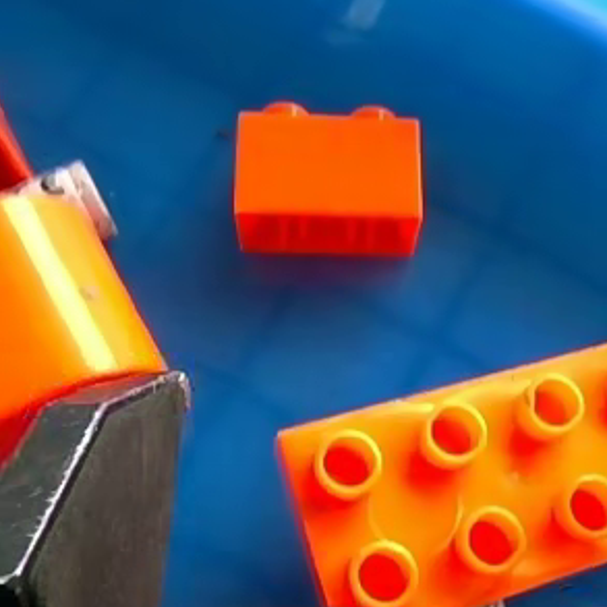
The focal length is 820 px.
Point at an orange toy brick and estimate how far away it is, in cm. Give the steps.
Location: (446, 500)
Edges: (469, 382), (530, 586)
Size in the image = √((530 - 469)² + (586 - 382)²) = 213 px
Actual size ≈ 3.0 cm
Depth = focal length · actual size / size in the image = 820 · 3.0 / 213 = 11.5 cm
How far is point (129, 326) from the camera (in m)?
0.112
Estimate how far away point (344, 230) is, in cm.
13.8
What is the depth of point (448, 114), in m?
0.158
